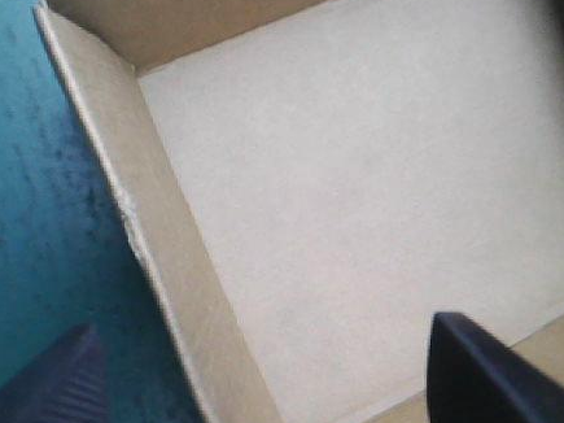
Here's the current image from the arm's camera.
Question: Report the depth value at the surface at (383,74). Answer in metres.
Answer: 0.303 m.

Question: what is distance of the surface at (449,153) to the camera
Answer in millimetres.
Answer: 309 mm.

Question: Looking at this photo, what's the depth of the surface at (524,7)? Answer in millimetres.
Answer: 322 mm.

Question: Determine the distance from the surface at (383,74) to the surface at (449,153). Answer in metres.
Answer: 0.049 m.

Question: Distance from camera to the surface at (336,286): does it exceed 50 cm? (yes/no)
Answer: No.

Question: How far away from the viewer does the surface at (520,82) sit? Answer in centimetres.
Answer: 32.1 cm.

